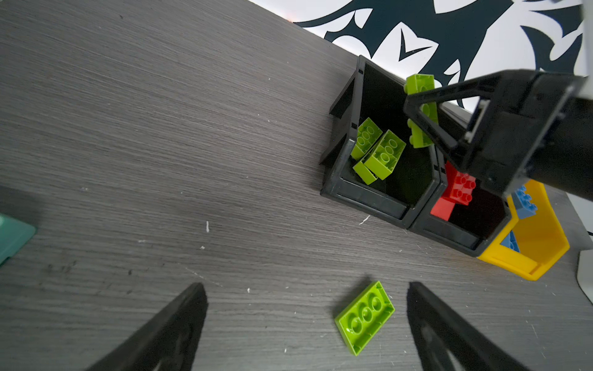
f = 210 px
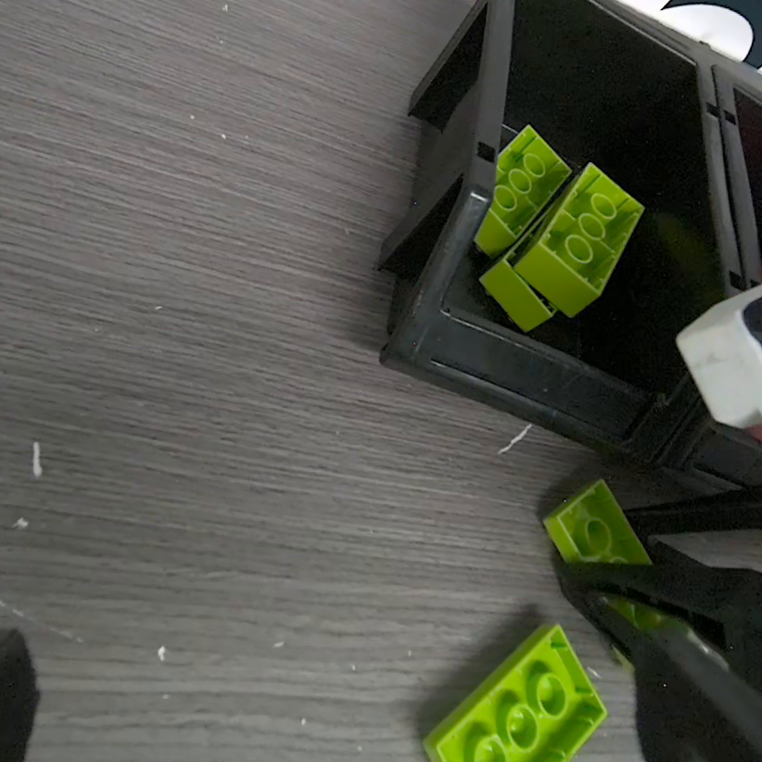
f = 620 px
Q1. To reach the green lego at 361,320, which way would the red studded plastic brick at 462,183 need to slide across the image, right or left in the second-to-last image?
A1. left

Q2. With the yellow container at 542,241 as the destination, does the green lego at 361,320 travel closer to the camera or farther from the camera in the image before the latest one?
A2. farther

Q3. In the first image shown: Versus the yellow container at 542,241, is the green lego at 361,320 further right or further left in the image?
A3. left

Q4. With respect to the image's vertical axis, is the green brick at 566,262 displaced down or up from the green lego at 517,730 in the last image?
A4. up

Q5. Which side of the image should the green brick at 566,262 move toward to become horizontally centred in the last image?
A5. left

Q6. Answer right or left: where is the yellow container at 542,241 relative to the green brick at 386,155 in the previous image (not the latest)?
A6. right

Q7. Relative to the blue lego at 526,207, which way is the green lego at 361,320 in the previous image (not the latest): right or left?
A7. left

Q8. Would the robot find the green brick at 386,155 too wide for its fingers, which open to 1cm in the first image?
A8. yes

